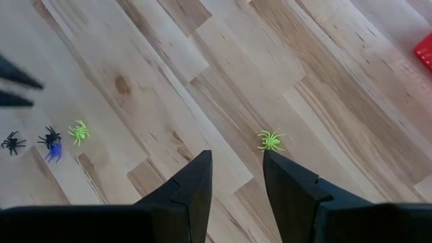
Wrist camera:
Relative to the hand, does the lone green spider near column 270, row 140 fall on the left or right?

Right

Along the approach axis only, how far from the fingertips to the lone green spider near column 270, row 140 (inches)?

5.7 inches

